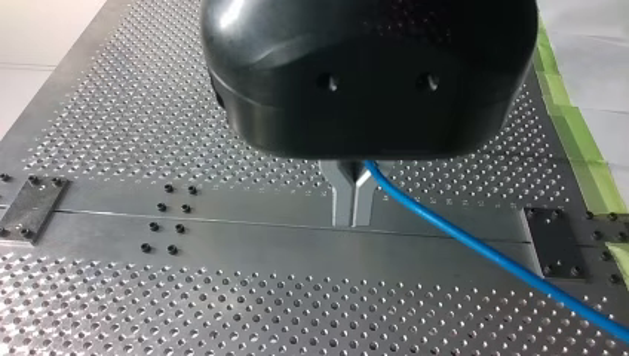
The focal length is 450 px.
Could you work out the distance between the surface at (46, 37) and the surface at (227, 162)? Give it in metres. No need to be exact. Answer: About 0.47 metres.
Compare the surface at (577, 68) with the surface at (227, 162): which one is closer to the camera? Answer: The surface at (227, 162).
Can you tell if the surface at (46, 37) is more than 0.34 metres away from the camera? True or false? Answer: True.
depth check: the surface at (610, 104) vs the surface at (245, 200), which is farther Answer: The surface at (610, 104).
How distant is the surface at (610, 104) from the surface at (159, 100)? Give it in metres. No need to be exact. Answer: About 0.71 metres.
